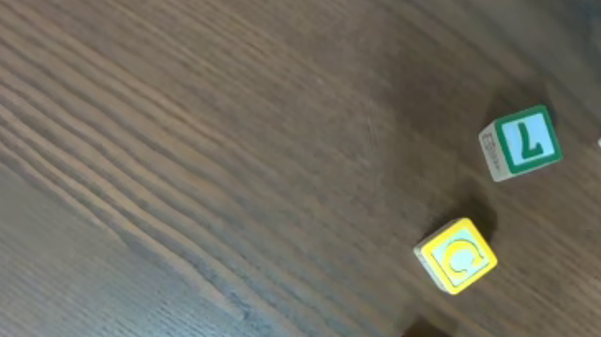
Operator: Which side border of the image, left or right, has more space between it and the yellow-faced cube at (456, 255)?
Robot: left
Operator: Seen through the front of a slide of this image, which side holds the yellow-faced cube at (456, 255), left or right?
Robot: right
